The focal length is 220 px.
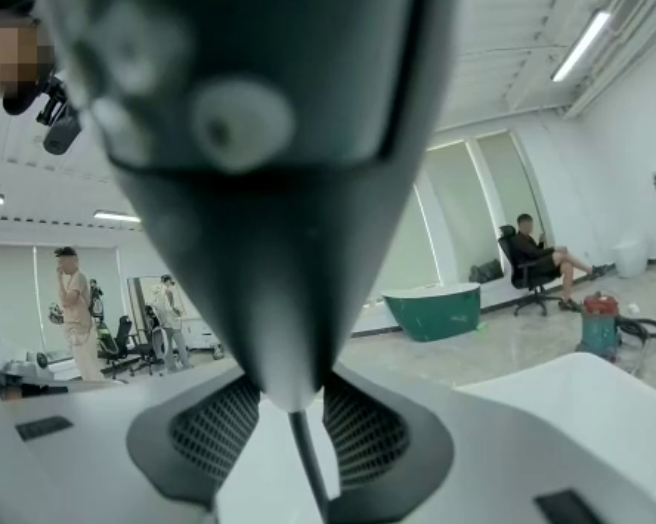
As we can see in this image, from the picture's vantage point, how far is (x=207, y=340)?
3.834m

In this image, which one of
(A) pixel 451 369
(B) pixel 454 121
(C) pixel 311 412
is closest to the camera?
(C) pixel 311 412

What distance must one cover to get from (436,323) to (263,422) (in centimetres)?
238.2

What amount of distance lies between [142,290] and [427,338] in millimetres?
5168

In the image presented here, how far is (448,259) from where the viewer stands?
10.762ft

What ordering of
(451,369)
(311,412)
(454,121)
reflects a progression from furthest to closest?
(454,121) > (451,369) > (311,412)

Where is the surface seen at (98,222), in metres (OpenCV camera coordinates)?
(-4.377, -0.733, 2.890)

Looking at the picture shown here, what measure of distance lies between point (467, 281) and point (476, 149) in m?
2.010

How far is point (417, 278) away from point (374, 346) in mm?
1241

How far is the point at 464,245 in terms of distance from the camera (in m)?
3.202

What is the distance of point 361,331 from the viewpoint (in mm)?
3560

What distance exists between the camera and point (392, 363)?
94.49 inches

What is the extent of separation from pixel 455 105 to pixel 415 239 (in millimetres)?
2087

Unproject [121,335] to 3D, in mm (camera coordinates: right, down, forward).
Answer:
(-3683, 1436, 2936)

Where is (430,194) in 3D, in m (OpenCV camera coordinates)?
(1.610, -1.026, 3.295)

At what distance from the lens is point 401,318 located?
113.28 inches

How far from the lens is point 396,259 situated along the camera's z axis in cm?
353.1

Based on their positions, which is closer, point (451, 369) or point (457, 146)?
point (451, 369)

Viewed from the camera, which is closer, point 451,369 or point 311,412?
point 311,412

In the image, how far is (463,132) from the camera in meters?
3.037

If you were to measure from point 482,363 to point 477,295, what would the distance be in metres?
0.981

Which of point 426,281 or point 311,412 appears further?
point 426,281

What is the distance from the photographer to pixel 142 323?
345.2 cm
